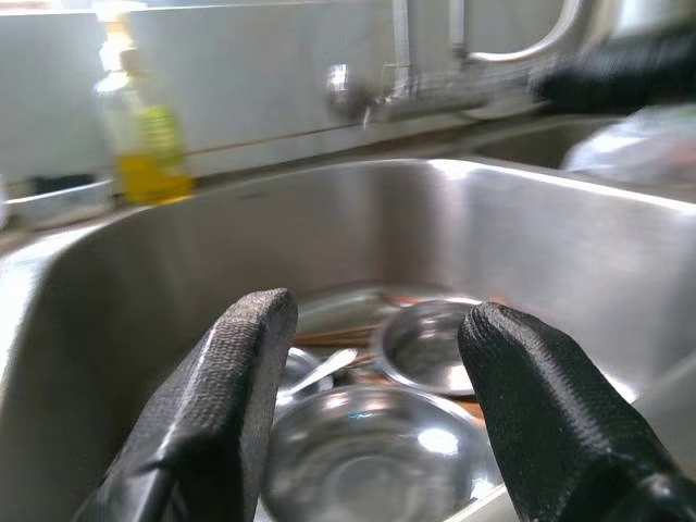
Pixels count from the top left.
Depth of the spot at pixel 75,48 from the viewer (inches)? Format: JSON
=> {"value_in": 17.5}
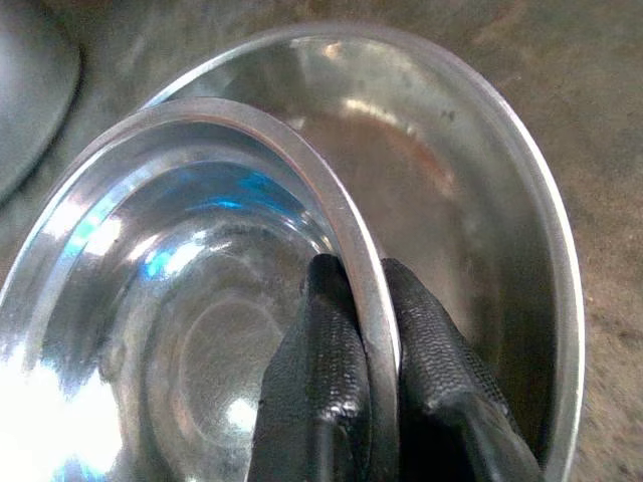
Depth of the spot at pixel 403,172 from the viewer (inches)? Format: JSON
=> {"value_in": 5.3}
